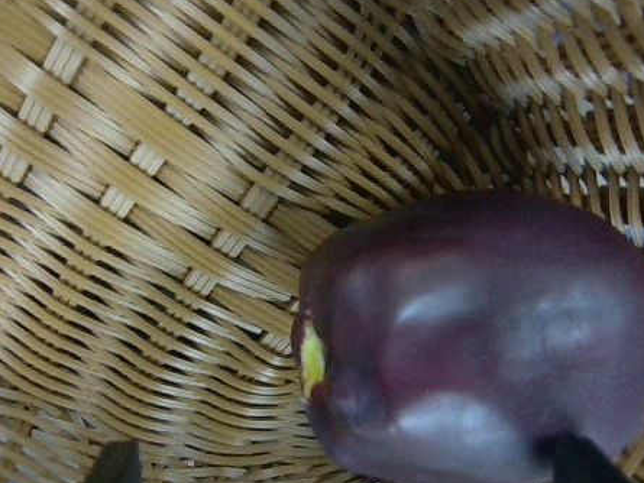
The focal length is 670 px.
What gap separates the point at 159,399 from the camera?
226 mm

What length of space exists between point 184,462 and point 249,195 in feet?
0.33

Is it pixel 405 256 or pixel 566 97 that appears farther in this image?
pixel 566 97

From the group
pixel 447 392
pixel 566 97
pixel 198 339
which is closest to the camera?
pixel 447 392

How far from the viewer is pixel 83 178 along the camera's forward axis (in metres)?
0.19

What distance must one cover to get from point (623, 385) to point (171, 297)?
0.424ft

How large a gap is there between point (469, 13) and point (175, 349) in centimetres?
13.5

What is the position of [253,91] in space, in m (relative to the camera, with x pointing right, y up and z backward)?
(-0.020, 0.043, -0.193)

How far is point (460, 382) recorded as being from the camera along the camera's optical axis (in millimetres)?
144

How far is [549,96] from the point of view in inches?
7.30

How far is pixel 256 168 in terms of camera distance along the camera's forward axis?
199mm

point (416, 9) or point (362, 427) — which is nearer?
point (362, 427)

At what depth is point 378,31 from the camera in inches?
7.55

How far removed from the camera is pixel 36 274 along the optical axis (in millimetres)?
205

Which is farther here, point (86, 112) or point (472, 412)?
point (86, 112)

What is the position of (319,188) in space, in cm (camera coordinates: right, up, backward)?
(-0.1, 1.6, -20.3)

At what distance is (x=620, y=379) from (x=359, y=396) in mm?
57

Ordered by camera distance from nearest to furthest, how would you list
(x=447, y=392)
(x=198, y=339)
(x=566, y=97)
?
(x=447, y=392)
(x=566, y=97)
(x=198, y=339)

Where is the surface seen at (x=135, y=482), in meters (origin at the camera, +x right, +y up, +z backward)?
(-0.039, -0.050, -0.142)

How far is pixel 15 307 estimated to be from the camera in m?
0.21

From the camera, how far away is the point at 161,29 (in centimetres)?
18.2

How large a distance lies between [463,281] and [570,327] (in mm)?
24

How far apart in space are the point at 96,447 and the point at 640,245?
17.8cm
